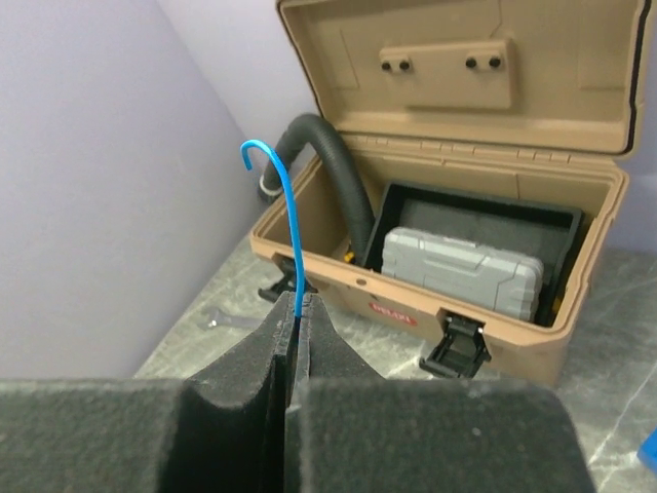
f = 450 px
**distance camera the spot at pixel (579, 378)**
Roughly 54.2cm from the viewpoint.

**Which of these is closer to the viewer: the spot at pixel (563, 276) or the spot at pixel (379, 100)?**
Closer: the spot at pixel (563, 276)

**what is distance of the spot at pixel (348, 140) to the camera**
The camera is 72.8cm from the spot at pixel (348, 140).

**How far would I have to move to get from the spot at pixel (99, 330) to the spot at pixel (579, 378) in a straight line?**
It comes to 76.2cm.

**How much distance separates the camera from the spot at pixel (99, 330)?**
Roughly 79.4cm.

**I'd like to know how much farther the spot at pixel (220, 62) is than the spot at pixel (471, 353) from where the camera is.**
34.0cm farther.

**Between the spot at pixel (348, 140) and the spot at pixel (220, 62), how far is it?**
About 29.9cm apart.

